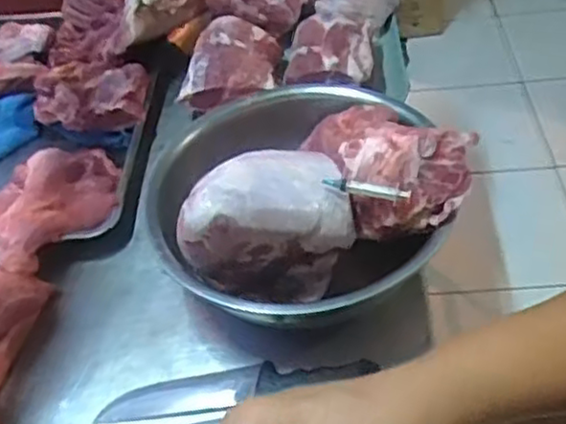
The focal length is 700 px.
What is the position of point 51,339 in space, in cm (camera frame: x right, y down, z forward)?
(-28.7, 15.8, 87.4)

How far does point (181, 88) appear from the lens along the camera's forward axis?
110.8 cm

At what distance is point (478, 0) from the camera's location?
2.441m

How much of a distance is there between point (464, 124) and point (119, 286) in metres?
1.395

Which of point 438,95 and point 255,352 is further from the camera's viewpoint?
point 438,95

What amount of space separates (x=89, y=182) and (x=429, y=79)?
140.5 cm

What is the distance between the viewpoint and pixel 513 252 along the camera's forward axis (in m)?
1.668

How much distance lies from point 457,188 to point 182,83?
1.718 ft

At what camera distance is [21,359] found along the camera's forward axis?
86.0 centimetres

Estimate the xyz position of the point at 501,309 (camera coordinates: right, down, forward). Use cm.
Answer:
(51.8, 23.1, 166.9)

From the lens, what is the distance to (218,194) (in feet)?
2.340

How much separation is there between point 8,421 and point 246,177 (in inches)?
15.52

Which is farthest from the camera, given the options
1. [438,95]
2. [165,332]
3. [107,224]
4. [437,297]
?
[438,95]

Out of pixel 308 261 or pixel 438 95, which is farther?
pixel 438 95

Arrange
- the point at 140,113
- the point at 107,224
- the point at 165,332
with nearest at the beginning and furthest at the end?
the point at 165,332 < the point at 107,224 < the point at 140,113

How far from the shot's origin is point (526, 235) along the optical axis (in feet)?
5.598

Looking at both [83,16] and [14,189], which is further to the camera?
[83,16]

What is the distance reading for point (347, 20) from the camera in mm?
1130

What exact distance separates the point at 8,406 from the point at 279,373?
1.044 ft

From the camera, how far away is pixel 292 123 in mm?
942

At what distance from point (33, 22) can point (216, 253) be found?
0.784 m

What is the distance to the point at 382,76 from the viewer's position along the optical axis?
1116 millimetres

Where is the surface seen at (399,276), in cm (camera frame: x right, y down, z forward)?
(12.1, 6.6, 72.7)
